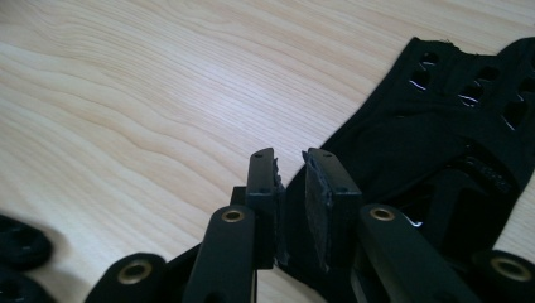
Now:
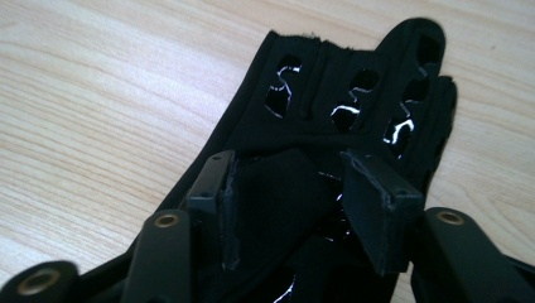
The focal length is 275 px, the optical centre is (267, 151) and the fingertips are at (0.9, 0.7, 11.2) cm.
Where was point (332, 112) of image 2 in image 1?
[460, 93]
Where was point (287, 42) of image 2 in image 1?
[427, 44]
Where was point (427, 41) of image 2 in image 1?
out of view
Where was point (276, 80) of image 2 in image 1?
[419, 67]
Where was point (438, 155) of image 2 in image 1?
out of view
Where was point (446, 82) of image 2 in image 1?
out of view
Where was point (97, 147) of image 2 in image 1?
[281, 99]
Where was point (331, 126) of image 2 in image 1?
[460, 101]
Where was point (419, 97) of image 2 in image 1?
[532, 90]
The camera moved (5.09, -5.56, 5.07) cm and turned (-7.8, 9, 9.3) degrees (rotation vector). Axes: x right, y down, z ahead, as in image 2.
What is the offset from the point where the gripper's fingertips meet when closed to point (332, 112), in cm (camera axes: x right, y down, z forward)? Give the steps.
In image 1: (460, 93)
Lens distortion: small
With the camera's turn undone = (460, 93) rotated by (7.8, -9, -9.3) degrees = (394, 33)
Disparity in y = 33 - 112 = -79 px
Pixels from centre = 33 - 151 = -118 px
Depth = (focal length × move down - pixels from centre × move ahead) / disparity = (275 × (-5.56) - (-118) × 5.07) / (-79) = (-1529 - (-598.26)) / (-79) = -930.74 / (-79) = 11.8 cm
Right of the camera = (x - centre x) × depth / focal length = (332 - 267) × 11.8 / 275 = 2.8 cm
Down from the camera = (y - centre y) × depth / focal length = (112 - 151) × 11.8 / 275 = -1.7 cm
Offset = (right, down, depth) - fingertips = (2.8, -1.7, 11.8) - (0.9, 0.7, 11.2) = (1.9, -2.4, 0.6) cm
Between the fingers? no
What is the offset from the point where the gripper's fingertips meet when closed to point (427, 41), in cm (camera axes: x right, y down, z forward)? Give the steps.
In image 1: out of view, so can't triangulate
Estimated depth ≈ 14.6 cm
Right of the camera = (x - centre x) × depth / focal length = (427 - 267) × 14.6 / 275 = 8.5 cm
Down from the camera = (y - centre y) × depth / focal length = (41 - 151) × 14.6 / 275 = -5.8 cm
Offset = (right, down, depth) - fingertips = (8.5, -5.8, 14.6) - (0.9, 0.7, 11.2) = (7.6, -6.5, 3.4) cm
Between the fingers? no
